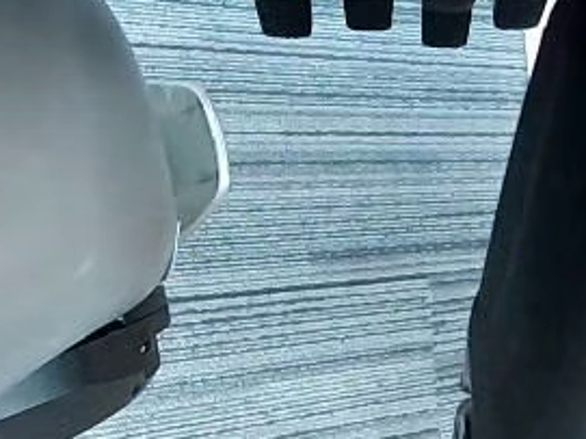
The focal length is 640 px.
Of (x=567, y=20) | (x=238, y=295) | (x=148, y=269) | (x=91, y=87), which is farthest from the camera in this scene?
(x=238, y=295)

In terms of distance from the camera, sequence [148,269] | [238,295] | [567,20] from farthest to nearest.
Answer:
1. [238,295]
2. [148,269]
3. [567,20]

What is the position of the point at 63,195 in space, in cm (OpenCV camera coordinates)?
(-2.8, -0.3, 8.8)

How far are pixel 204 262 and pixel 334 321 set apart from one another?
0.108m

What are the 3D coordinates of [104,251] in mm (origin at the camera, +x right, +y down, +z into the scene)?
(-26, 4, 102)

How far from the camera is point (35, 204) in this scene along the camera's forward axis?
84 millimetres

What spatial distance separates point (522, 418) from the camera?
6.0 cm

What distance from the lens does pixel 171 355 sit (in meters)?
0.489

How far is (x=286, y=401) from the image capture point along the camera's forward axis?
506mm

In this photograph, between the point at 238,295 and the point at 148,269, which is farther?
the point at 238,295

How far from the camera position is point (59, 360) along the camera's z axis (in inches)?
5.87

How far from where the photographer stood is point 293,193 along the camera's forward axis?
0.514m

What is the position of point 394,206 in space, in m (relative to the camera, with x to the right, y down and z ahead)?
(0.084, -0.011, 0.534)

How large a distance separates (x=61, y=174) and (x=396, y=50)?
489mm

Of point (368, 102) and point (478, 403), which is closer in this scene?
point (478, 403)

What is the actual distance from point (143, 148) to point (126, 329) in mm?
62

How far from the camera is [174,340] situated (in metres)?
0.489

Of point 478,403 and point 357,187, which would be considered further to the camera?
point 357,187

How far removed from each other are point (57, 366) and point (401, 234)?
1.338 ft

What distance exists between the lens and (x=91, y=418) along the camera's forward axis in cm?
17.2

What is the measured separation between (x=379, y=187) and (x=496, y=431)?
471 millimetres

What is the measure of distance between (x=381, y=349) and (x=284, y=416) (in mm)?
87

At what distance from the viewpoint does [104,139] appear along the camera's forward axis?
9.5 cm
